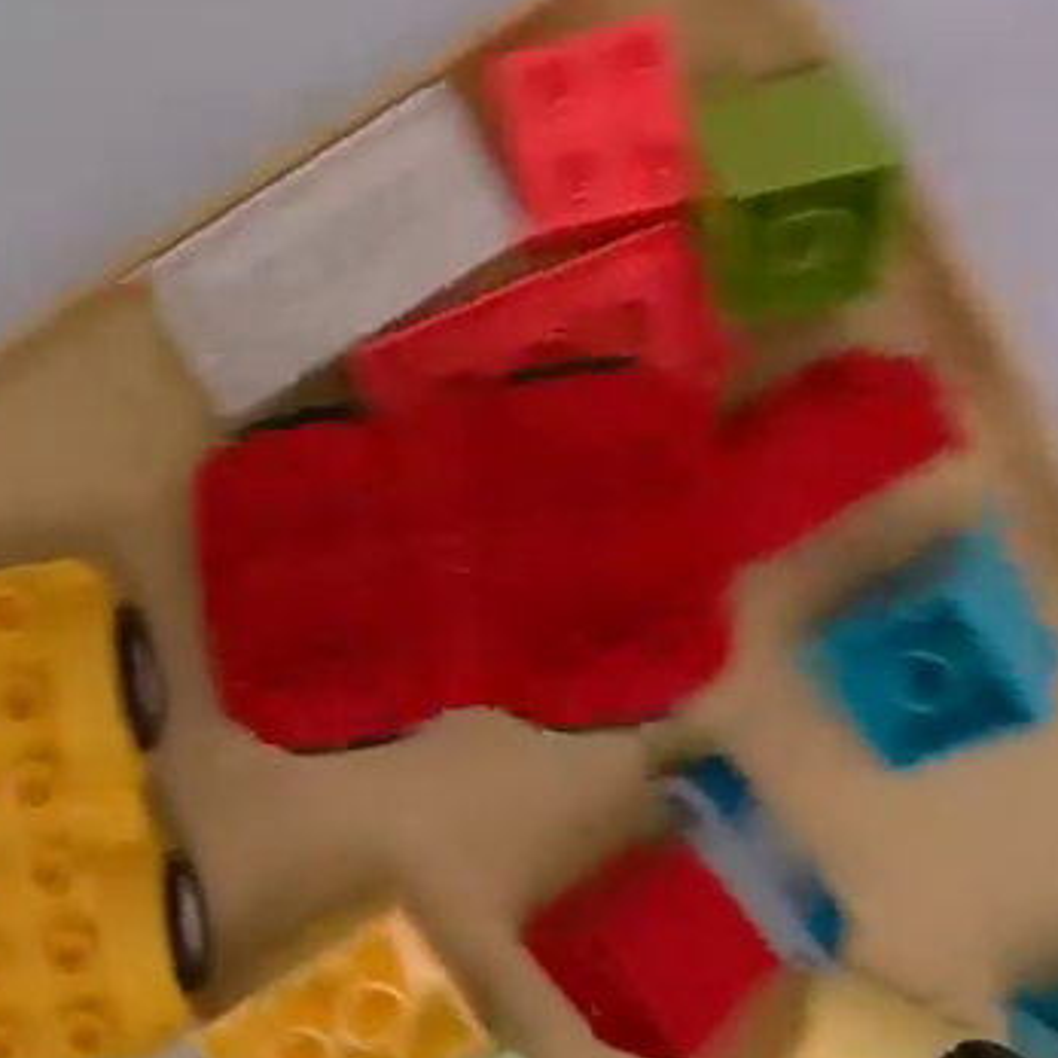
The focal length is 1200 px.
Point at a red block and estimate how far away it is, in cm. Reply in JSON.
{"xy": [596, 123], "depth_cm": 21.4}
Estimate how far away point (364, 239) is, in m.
0.215
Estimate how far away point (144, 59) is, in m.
0.229
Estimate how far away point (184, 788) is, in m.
0.246
